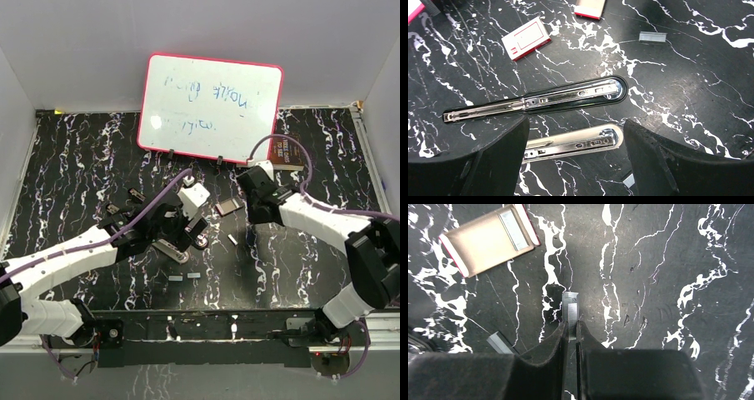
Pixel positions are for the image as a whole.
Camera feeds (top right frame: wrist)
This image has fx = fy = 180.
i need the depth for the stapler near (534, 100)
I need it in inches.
around 9.9 inches
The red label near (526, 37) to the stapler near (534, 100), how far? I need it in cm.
around 9.9 centimetres
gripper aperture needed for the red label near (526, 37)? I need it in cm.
around 4.2 centimetres
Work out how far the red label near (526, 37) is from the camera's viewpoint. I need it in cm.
around 26.9 centimetres
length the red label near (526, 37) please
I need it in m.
around 0.070 metres
